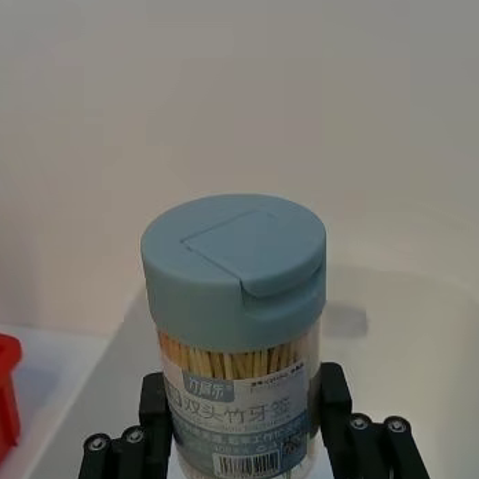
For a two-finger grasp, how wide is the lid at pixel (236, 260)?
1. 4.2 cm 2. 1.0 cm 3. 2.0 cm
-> 1
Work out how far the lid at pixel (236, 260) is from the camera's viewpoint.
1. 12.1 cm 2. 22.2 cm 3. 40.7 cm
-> 1
